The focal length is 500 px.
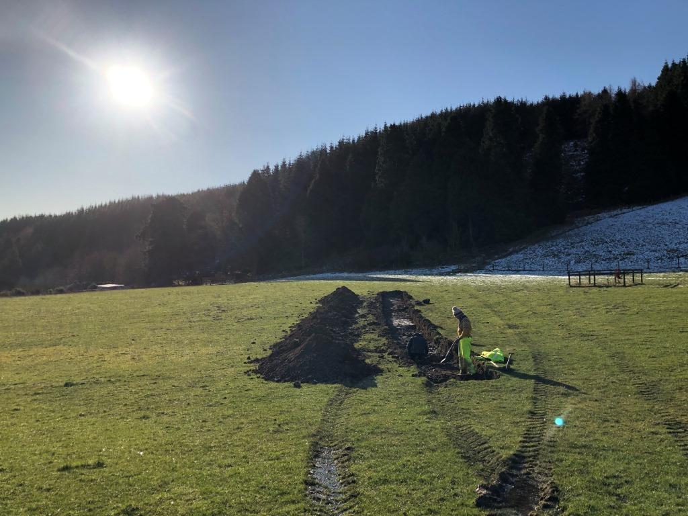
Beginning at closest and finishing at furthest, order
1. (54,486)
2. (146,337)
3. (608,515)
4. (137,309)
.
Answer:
(608,515) → (54,486) → (146,337) → (137,309)

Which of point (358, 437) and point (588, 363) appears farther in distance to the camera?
point (588, 363)

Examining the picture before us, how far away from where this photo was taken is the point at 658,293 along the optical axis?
3347 centimetres

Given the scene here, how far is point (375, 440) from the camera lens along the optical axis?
11617 mm

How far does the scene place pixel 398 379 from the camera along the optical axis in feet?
56.5

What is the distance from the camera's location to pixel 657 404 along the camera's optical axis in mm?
13227

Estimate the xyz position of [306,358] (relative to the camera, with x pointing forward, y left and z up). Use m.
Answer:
(19.08, 1.43, -3.86)

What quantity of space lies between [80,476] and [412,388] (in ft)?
31.6

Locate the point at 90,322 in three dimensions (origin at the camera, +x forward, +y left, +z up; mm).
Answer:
(35625, 18189, -4650)

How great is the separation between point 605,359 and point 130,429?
16284 millimetres

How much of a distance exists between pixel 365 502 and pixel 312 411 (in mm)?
5439

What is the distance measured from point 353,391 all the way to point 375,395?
35.1 inches

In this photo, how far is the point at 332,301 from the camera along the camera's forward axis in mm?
35562

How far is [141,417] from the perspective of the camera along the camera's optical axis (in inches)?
558

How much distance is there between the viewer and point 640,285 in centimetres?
3828

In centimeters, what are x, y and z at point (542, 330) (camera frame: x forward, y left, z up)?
(2497, -998, -363)

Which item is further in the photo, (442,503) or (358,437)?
(358,437)

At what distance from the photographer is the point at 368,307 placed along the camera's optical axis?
115ft

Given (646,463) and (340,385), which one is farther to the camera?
(340,385)

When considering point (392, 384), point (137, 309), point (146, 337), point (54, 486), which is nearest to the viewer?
point (54, 486)

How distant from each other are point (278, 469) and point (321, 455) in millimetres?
1193

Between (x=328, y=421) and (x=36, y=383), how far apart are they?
1265cm

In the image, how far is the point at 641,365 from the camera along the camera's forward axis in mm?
17062
